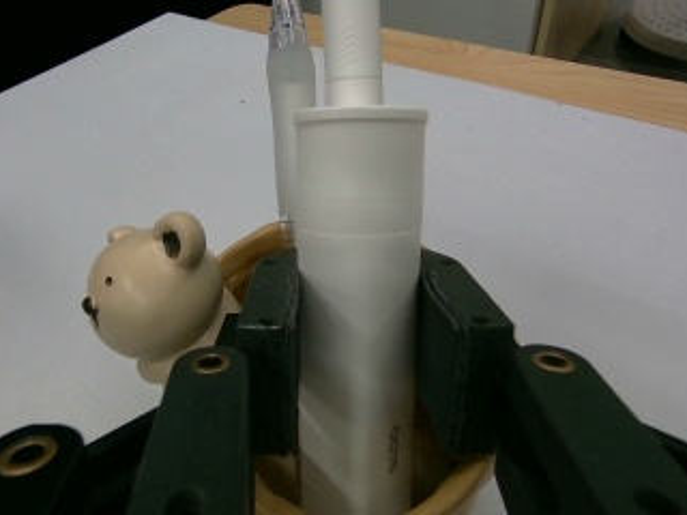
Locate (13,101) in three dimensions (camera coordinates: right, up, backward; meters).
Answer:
(-0.278, 0.132, -0.375)

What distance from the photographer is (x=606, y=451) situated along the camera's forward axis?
0.175 feet

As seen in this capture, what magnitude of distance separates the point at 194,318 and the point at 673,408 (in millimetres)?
160

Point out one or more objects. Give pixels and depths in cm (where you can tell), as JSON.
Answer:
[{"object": "clear pen", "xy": [288, 97]}, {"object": "white tube", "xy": [359, 280], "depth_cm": 8.5}, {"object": "white stick", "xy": [353, 50], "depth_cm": 8.5}]

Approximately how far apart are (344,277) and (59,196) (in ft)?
0.862

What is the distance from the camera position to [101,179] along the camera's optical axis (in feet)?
0.930

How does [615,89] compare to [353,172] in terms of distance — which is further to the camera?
[615,89]

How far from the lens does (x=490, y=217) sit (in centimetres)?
22.8

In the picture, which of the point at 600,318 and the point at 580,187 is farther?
the point at 580,187

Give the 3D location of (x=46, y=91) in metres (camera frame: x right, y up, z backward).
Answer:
(-0.255, 0.143, -0.383)

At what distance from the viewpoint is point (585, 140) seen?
262 mm

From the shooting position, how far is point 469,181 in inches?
9.77

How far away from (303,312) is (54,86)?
41.3 cm

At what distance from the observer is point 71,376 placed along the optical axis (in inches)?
7.34

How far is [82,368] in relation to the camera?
0.189m

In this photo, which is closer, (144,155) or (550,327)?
(550,327)

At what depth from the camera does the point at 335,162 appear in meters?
0.082
